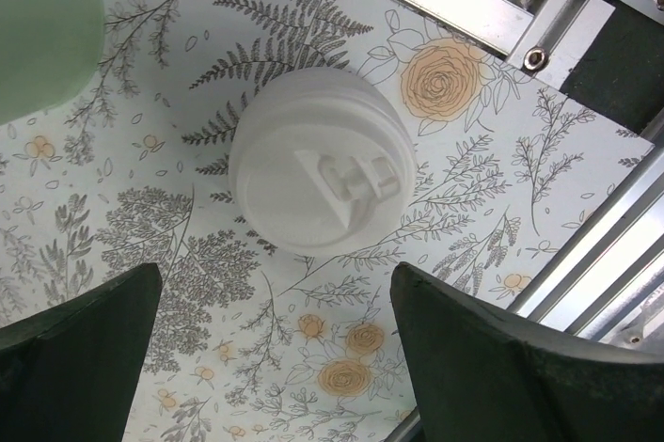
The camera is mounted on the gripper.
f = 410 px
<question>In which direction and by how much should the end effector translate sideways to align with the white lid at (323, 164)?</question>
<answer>2 centimetres to the right.</answer>
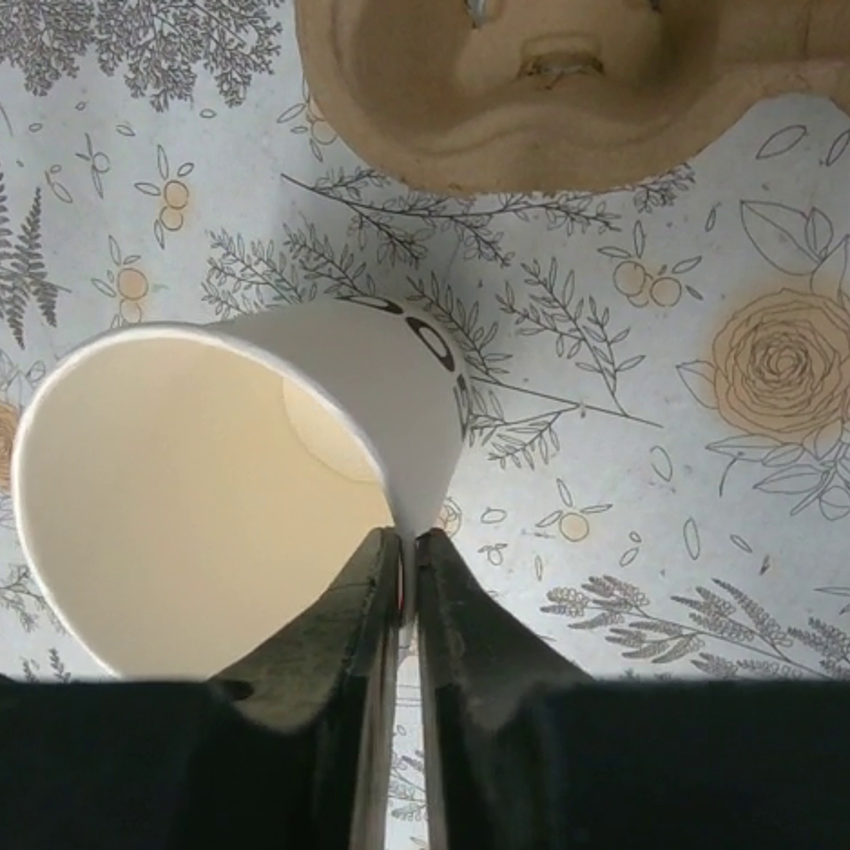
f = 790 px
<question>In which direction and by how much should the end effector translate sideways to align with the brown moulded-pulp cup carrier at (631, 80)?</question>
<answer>5 centimetres to the right.</answer>
